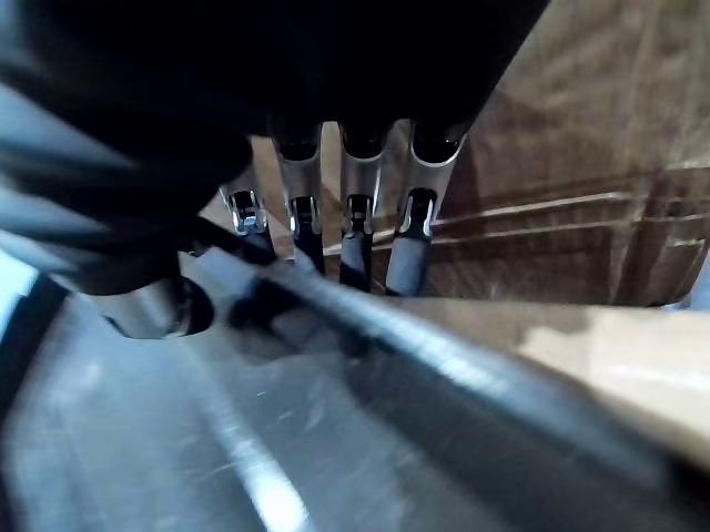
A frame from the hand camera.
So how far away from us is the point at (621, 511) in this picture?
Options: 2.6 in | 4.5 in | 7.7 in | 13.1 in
2.6 in
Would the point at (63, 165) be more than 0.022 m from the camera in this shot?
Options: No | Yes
Yes
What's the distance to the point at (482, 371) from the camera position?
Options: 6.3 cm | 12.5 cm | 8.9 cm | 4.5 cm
8.9 cm
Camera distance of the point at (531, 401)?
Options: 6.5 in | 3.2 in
3.2 in
